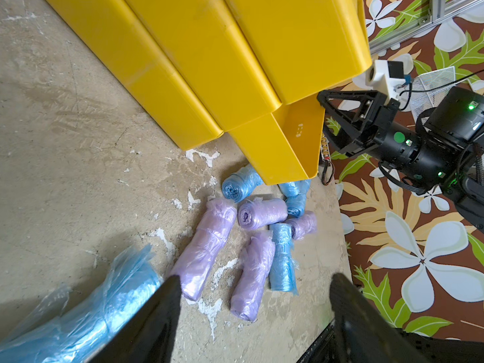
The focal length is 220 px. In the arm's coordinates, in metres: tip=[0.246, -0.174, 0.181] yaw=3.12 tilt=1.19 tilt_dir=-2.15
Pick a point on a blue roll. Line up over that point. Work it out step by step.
Blue roll: pixel (81, 317)
Going straight down, the gripper lands at: (115, 280)
Offset right in the image ≈ -0.016 m
Offset up in the image ≈ -0.021 m
Image right, in the arm's axes = (cos(yaw), sin(yaw)) = (cos(3.12), sin(3.12)) = (-1.000, 0.022)
Image up, in the arm's axes = (-sin(yaw), cos(yaw)) = (-0.022, -1.000)
Move = offset right × image right + offset up × image up = -0.016 × (-1.000, 0.022) + (-0.021) × (-0.022, -1.000) = (0.016, 0.021) m
Goal = tip + move = (0.246, -0.174) + (0.016, 0.021) = (0.262, -0.153) m
Distance to move = √(0.016² + 0.021²) = 0.026 m
Already lined up (within 0.02 m)? 0.026 ≥ 0.02, so no
